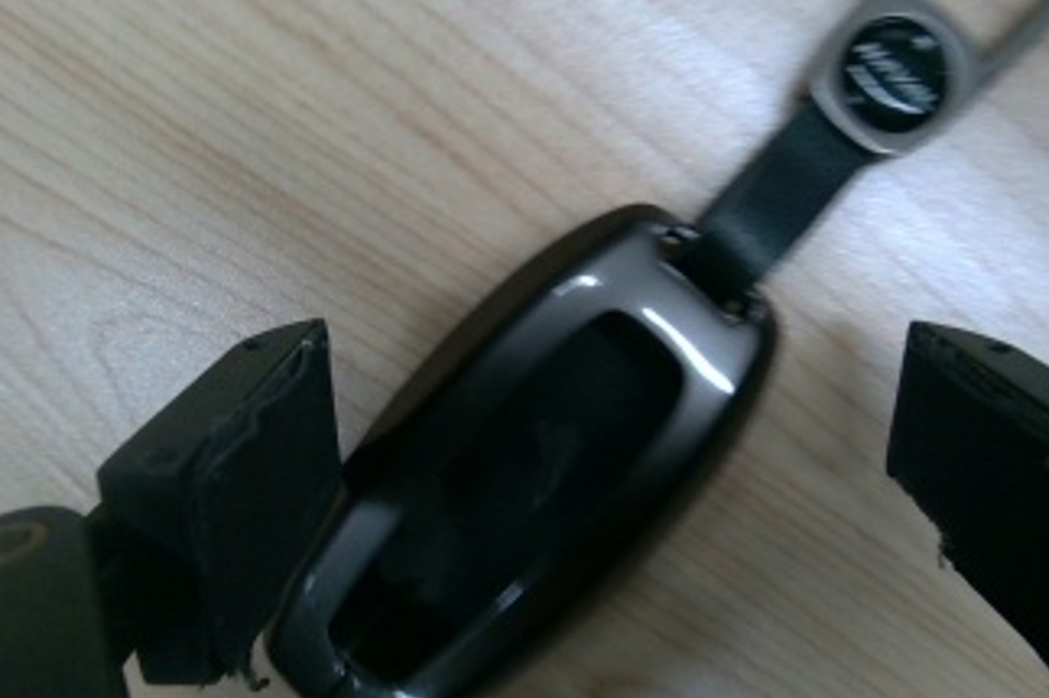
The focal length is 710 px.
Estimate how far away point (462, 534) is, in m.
0.097
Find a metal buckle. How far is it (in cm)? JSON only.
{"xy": [904, 66], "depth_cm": 9.6}
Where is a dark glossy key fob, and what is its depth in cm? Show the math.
Position in the image: (569, 410)
Endpoints: (409, 382), (606, 570)
Span in the image = √((606 - 409)² + (570 - 382)²) = 272 px
Physical span ≈ 3.8 cm
Distance from the camera = focal length × physical span / span in the image = 710 × 3.8 / 272 = 9.9 cm
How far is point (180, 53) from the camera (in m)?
0.111
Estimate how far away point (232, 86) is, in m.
0.111
